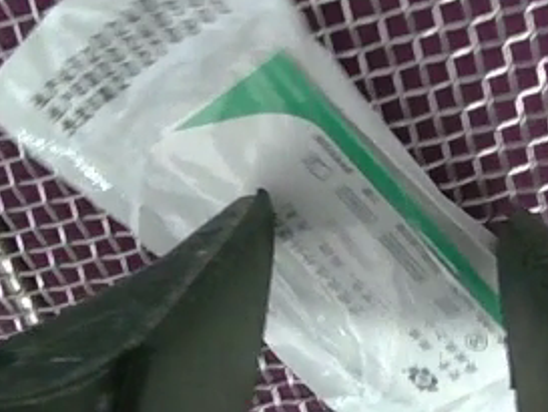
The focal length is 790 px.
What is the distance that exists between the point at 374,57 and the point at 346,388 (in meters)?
0.069

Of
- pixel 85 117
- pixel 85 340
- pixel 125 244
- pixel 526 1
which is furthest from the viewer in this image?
pixel 125 244

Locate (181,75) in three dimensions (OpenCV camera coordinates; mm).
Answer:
(-16, -23, 142)

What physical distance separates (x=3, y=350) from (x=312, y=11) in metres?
0.080

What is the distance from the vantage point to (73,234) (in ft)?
0.569

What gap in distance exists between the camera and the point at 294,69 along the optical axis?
13.8 cm

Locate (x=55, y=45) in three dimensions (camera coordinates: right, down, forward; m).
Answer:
(-0.039, -0.029, 0.146)

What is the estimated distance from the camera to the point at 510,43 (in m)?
0.133

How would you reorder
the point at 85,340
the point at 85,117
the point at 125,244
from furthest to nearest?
the point at 125,244 > the point at 85,117 > the point at 85,340

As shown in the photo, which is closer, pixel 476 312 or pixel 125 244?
pixel 476 312

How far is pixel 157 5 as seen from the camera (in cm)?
13.9

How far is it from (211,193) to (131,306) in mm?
57

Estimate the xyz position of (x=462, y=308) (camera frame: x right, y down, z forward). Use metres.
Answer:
(0.037, 0.020, 0.152)

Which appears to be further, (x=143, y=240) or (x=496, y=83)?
(x=143, y=240)

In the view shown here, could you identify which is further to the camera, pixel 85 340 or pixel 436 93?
pixel 436 93

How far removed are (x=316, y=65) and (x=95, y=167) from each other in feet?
0.154

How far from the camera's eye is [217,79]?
0.141m

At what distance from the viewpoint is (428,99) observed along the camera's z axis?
0.141 metres

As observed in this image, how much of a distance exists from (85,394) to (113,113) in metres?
0.092

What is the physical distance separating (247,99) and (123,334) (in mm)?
64

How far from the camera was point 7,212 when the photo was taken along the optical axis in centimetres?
17.2

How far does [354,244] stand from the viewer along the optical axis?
15.0 centimetres

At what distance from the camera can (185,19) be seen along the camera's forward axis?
0.138m
